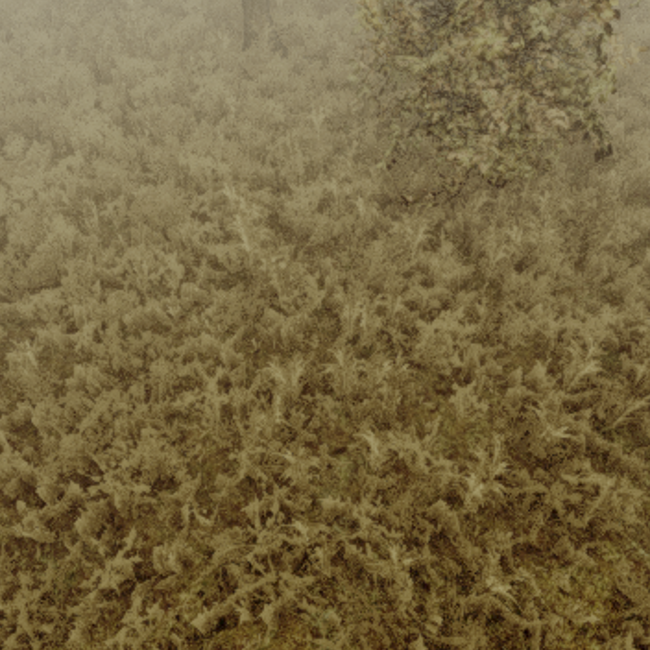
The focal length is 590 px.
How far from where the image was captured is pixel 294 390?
5804mm

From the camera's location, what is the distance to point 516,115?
582 cm

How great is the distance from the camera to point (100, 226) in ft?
23.9

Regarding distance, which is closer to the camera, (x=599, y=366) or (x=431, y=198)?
(x=599, y=366)

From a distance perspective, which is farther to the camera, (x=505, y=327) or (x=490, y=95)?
(x=505, y=327)

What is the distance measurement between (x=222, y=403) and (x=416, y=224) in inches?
113

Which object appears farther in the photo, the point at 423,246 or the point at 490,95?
the point at 423,246

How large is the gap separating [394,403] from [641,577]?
2.23 metres

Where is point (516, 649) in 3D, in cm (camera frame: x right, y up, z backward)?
(141, -240, -490)

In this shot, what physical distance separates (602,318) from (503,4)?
10.3 feet

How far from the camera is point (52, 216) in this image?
7.07 metres

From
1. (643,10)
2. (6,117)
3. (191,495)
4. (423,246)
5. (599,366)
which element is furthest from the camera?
(643,10)

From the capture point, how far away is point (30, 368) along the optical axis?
5773mm

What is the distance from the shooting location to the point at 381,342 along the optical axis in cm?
618

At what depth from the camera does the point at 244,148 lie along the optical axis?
7.36 metres

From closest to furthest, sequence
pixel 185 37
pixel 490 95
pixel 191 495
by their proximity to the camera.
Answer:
pixel 191 495 → pixel 490 95 → pixel 185 37

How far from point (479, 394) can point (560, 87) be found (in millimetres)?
3374

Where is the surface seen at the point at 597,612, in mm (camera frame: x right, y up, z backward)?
(1909, -2006, -4661)

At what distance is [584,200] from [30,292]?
6416 millimetres

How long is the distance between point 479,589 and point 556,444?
1612 millimetres

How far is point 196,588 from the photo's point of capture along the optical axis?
503 centimetres

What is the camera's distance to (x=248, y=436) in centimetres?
508

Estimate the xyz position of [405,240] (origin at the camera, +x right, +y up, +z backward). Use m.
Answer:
(0.85, 0.95, -6.46)
